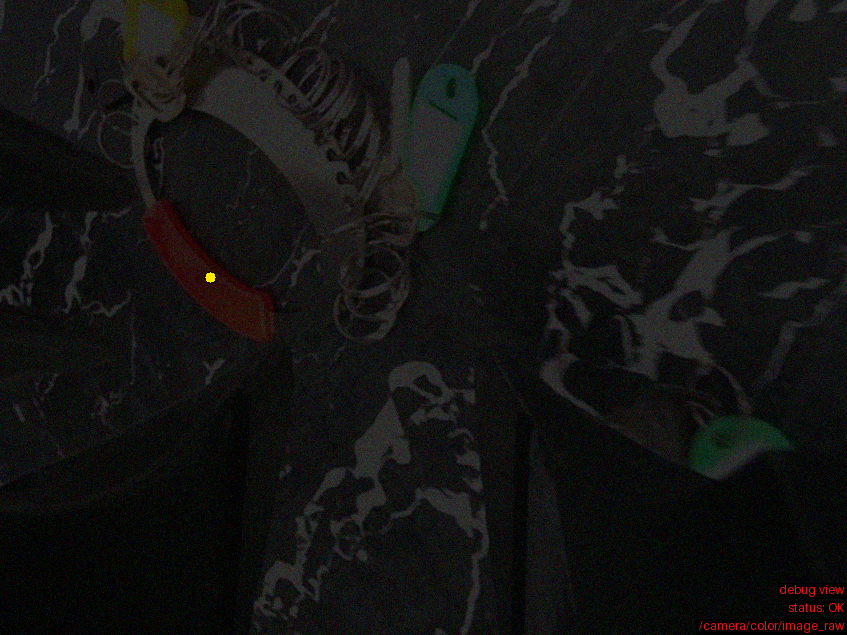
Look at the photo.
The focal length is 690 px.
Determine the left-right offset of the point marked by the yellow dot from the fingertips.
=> 2.6 inches to the left.
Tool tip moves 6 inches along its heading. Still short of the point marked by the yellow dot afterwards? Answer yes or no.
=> No.
